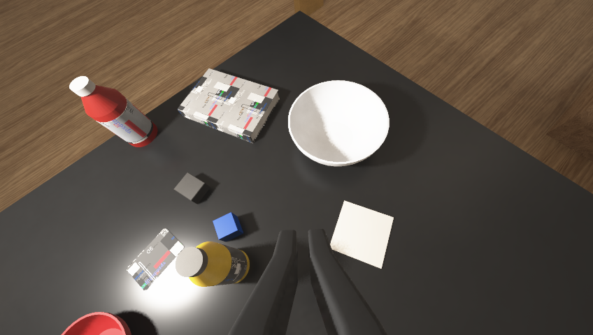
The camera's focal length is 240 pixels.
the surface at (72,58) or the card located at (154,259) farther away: the surface at (72,58)
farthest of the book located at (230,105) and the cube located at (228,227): the book
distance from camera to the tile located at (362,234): 39 cm
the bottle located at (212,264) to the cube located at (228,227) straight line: 11 cm
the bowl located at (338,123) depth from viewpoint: 47 cm
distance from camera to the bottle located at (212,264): 27 cm
